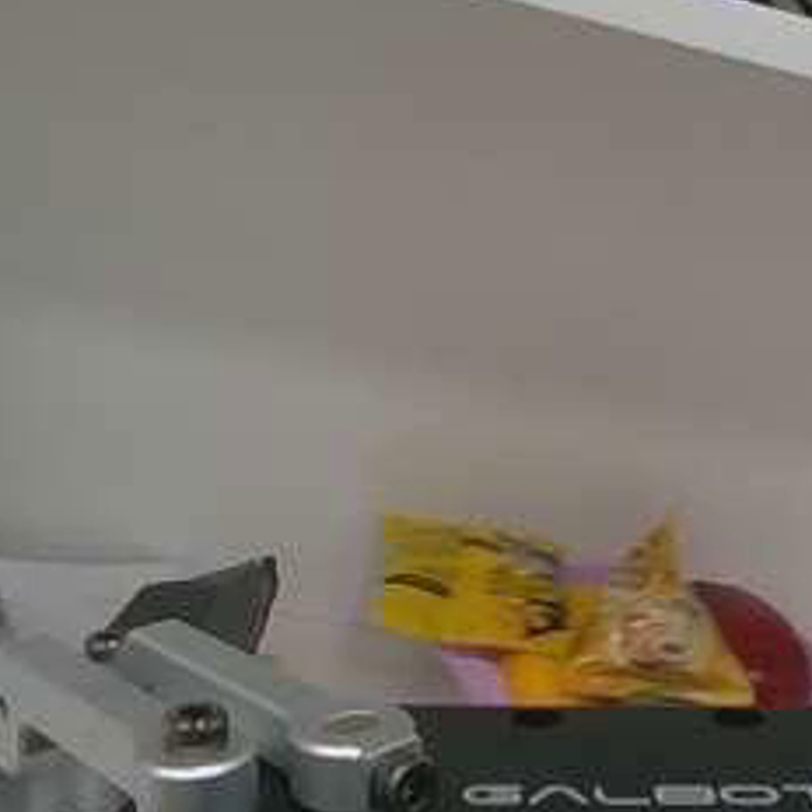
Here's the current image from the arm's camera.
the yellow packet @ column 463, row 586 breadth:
82 mm.
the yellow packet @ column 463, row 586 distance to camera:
618 mm.
